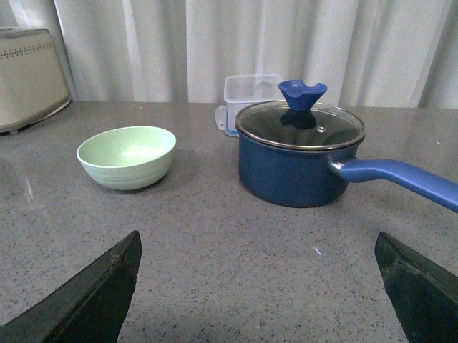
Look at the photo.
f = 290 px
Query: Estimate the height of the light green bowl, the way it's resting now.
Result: about 5.7 centimeters
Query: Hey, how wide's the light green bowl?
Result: about 12.2 centimeters
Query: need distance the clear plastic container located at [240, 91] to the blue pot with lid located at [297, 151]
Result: about 45.7 centimeters
